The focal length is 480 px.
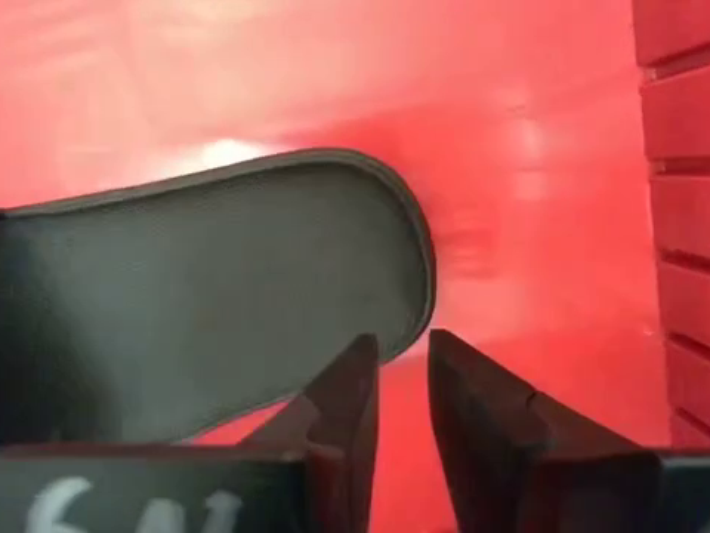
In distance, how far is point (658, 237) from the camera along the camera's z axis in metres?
0.16

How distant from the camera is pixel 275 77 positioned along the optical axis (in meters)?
0.16

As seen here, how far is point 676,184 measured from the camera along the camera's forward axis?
152 mm

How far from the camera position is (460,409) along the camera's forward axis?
0.08 metres

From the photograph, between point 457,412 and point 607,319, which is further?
point 607,319

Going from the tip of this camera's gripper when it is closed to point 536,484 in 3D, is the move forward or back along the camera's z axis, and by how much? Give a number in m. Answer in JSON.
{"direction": "back", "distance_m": 0.055}

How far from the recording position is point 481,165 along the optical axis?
16.4cm

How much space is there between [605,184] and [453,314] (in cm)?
6.9

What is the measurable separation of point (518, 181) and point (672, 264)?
0.196 feet

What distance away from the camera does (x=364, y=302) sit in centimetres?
16.3

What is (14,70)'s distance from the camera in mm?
162

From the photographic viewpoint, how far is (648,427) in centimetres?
17.7

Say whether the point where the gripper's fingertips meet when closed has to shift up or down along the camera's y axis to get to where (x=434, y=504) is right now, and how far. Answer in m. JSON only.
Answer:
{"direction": "down", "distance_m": 0.070}

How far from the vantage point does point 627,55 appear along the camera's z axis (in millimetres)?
158

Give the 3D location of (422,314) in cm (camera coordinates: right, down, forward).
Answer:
(2.3, 1.7, 16.5)

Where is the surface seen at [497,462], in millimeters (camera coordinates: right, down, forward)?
(20, 27, 65)

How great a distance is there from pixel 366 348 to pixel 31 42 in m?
0.16

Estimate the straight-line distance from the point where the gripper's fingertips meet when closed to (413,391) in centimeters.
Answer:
7.0

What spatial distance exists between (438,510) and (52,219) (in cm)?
17.3

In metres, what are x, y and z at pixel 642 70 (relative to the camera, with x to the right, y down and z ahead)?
(0.096, -0.065, 0.158)

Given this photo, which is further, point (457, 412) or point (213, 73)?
point (213, 73)

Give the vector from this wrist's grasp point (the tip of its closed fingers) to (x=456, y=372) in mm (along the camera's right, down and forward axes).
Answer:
(5, -2, -28)

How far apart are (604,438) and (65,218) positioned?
166mm

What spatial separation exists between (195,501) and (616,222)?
0.17m
